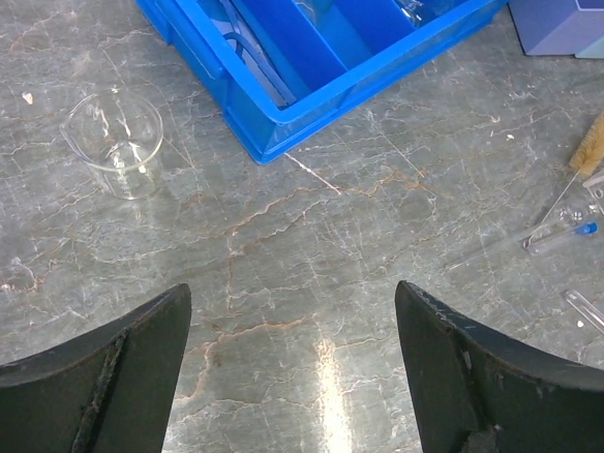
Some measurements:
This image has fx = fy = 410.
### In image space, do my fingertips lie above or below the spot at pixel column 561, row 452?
Above.

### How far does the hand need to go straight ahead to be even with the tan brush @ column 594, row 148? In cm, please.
~27.1 cm.

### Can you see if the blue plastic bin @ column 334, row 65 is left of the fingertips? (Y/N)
N.

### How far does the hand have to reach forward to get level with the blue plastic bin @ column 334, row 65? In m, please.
~0.237 m.

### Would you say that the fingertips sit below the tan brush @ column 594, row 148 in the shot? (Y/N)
Y.

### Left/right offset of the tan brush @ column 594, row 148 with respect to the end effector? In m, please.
Right by 0.320 m.

